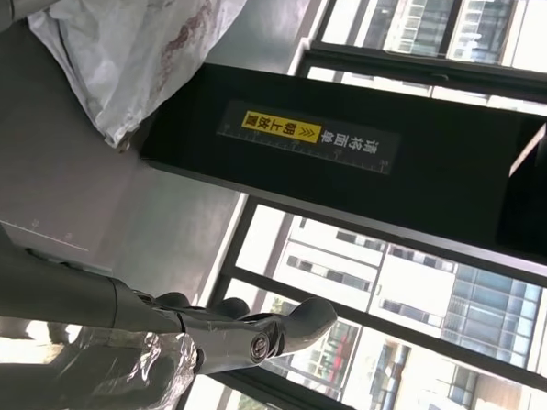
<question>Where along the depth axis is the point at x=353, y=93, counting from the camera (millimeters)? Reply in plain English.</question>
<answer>Seen from the camera, the point at x=353, y=93 lies at a depth of 439 millimeters.</answer>
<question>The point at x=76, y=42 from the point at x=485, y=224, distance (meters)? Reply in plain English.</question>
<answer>A straight line from the point at x=76, y=42 to the point at x=485, y=224 would be 0.396 meters long.</answer>
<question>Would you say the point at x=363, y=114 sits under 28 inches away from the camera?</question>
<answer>yes</answer>
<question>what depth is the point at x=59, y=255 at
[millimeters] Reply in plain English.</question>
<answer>The point at x=59, y=255 is at a depth of 393 millimeters.</answer>
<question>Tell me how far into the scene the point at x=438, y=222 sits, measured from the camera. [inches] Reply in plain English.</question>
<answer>The range from the camera to the point at x=438, y=222 is 15.2 inches.</answer>
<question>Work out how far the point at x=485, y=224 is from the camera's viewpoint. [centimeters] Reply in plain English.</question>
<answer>Along the camera's viewing axis, the point at x=485, y=224 is 37.7 centimeters out.</answer>
